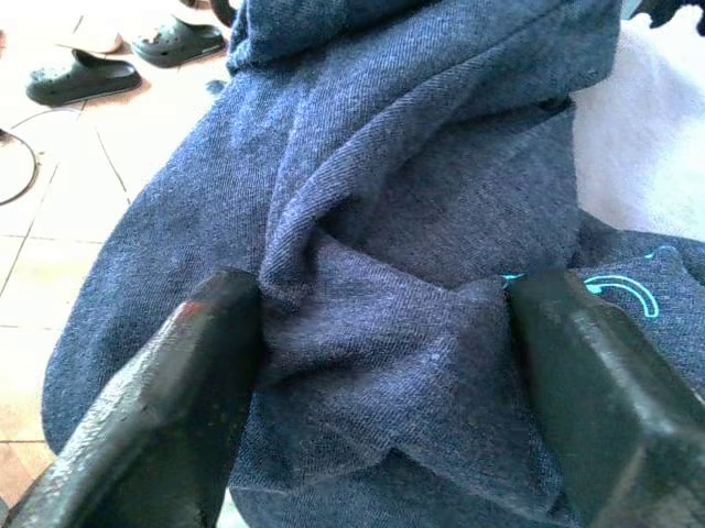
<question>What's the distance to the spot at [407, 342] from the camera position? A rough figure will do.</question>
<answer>8 centimeters</answer>
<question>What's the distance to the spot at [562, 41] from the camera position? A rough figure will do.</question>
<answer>11 centimeters</answer>
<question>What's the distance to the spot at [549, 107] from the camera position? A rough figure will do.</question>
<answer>13 centimeters</answer>
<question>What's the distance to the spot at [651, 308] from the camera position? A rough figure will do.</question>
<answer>9 centimeters</answer>
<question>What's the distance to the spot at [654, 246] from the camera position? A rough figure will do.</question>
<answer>11 centimeters</answer>
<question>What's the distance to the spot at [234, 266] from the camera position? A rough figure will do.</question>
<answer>10 centimeters</answer>
